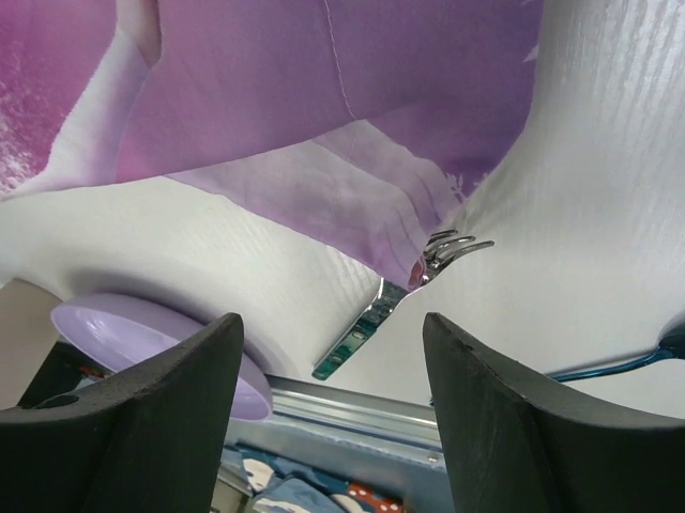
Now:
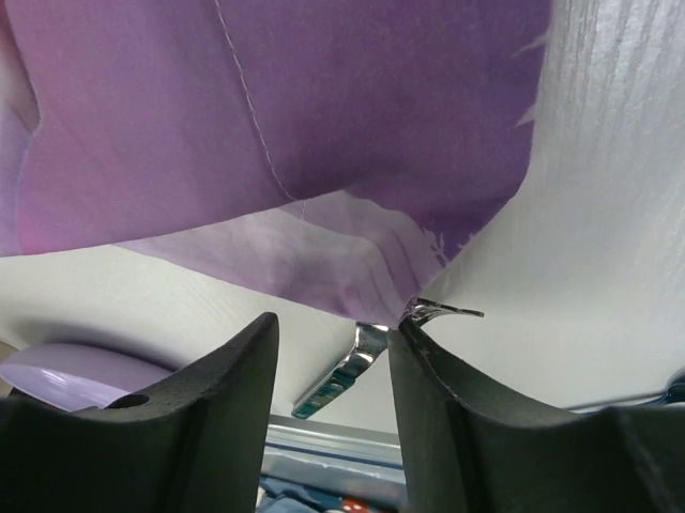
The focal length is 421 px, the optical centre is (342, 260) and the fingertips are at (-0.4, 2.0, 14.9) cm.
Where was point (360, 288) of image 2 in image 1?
[390, 231]
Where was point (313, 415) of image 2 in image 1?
[332, 374]
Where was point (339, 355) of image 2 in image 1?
[363, 306]
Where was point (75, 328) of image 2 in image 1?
[122, 277]
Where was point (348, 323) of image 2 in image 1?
[374, 270]
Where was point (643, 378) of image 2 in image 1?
[635, 334]
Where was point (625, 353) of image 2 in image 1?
[619, 304]
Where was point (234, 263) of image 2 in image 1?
[284, 204]
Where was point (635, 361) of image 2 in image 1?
[628, 313]
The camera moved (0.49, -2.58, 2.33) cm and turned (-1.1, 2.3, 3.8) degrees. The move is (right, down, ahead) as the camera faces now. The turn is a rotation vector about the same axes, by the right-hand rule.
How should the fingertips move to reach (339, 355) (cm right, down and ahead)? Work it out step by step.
Same point in image 1: (363, 306)
Lens distortion: small
With the camera's turn undone = (363, 306) rotated by (1.1, -2.3, -3.8) degrees = (349, 297)
Disparity in y = 297 − 355 = -58 px
Pixels from centre = 297 − 260 = 37 px
Depth = (focal length × move down − pixels from centre × move ahead) / disparity = (421 × (-2.58) − 37 × 2.33) / (-58) = (-1086.18 − 86.21) / (-58) = -1172.39 / (-58) = 20.2 cm
Right of the camera = (x − centre x) × depth / focal length = (339 − 342) × 20.2 / 421 = -0.1 cm
Down from the camera = (y − centre y) × depth / focal length = (355 − 260) × 20.2 / 421 = 4.6 cm
Offset = (right, down, depth) − fingertips = (-0.1, 4.6, 20.2) − (-0.4, 2.0, 14.9) = (0.3, 2.6, 5.3) cm
Between the fingers? no
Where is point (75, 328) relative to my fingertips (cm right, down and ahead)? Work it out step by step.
Same point in image 1: (122, 277)
Lens distortion: small
With the camera's turn undone = (122, 277) rotated by (1.1, -2.3, -3.8) degrees = (102, 285)
Disparity in y = 285 − 328 = -43 px
Pixels from centre = 285 − 260 = 25 px
Depth = (focal length × move down − pixels from centre × move ahead) / disparity = (421 × (-2.58) − 25 × 2.33) / (-43) = (-1086.18 − 58.25) / (-43) = -1144.43 / (-43) = 26.6 cm
Right of the camera ≈ -17.1 cm
Down from the camera ≈ 4.4 cm
Offset = (right, down, depth) − fingertips = (-17.1, 4.4, 26.6) − (-0.4, 2.0, 14.9) = (-16.7, 2.4, 11.7) cm
Between the fingers? no
